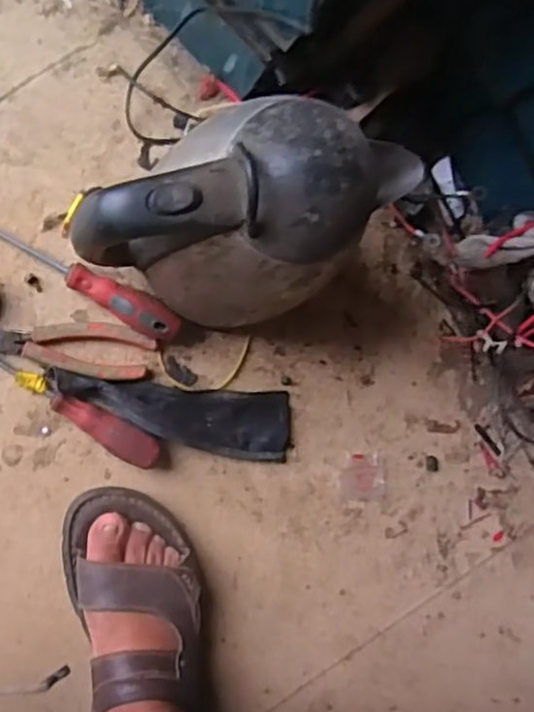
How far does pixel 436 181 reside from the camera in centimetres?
66.0

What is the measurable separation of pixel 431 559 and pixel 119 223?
0.473m

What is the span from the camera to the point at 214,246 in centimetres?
42.9

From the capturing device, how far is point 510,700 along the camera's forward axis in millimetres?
709

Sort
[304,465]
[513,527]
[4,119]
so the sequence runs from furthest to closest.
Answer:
[513,527]
[304,465]
[4,119]

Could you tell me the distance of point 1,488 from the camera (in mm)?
550

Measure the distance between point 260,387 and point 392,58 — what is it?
0.282 metres

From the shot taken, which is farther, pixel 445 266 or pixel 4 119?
pixel 445 266

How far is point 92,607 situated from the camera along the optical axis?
521 mm

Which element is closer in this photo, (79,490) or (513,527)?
(79,490)

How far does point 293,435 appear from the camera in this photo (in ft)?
2.072

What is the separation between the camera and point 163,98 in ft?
1.979

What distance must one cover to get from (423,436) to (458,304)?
12.8cm

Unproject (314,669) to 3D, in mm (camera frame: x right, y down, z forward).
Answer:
(47, 313, 644)

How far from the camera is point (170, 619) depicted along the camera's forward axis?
54.0cm

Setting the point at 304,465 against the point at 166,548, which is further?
the point at 304,465

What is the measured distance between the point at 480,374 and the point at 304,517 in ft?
0.718

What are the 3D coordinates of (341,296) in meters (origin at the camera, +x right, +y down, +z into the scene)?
(0.064, -0.050, 0.643)

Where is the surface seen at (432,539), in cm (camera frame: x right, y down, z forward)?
(16.1, 18.5, 67.8)

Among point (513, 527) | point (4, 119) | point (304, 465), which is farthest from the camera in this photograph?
point (513, 527)

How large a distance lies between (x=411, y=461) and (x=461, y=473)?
5.6cm

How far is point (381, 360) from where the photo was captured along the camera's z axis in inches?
25.86

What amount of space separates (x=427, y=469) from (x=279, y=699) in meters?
0.268
